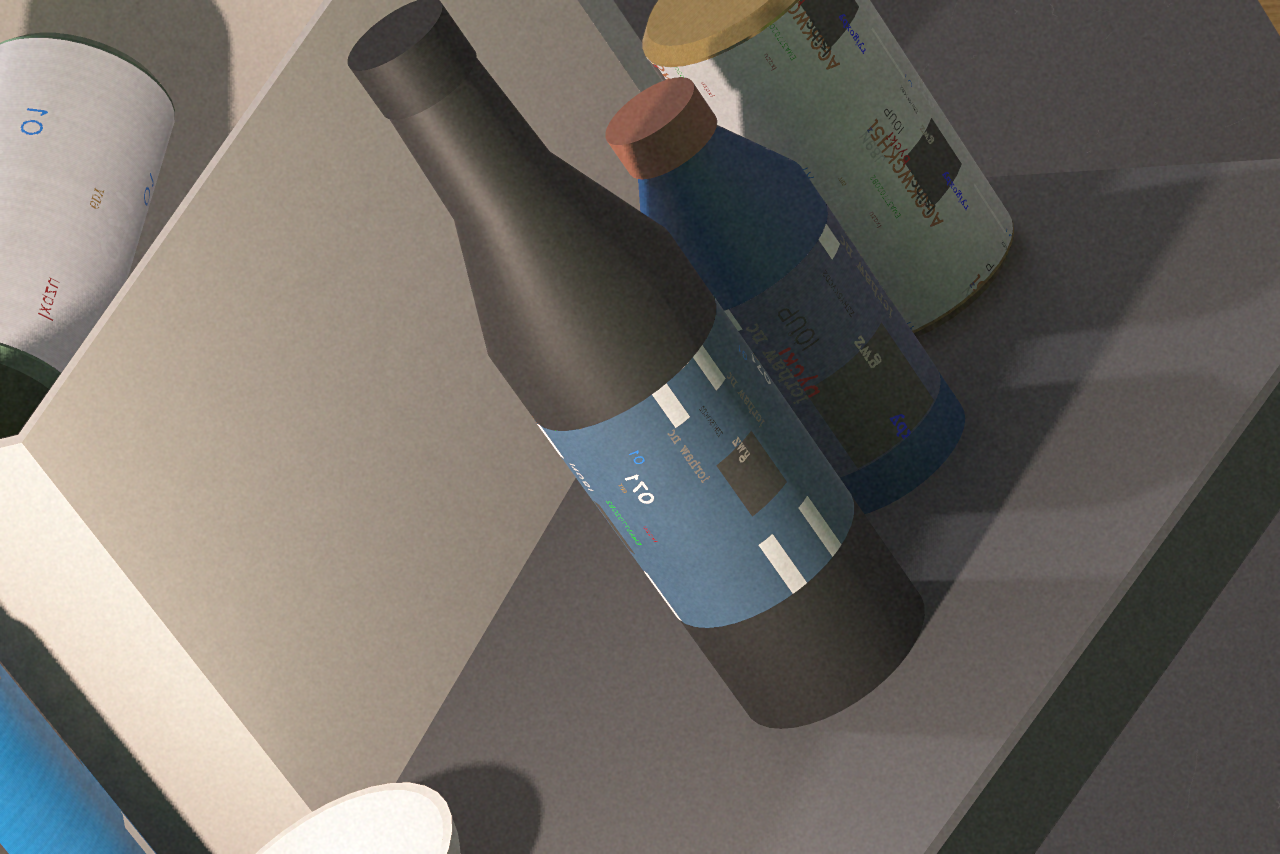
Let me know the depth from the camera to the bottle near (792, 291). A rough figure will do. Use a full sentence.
From where the picture was taken, the bottle near (792, 291) is about 1.5 metres away.
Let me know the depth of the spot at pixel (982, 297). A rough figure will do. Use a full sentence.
From where the picture was taken, the spot at pixel (982, 297) is about 1.6 metres away.
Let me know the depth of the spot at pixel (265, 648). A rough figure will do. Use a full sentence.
From where the picture was taken, the spot at pixel (265, 648) is about 1.5 metres away.
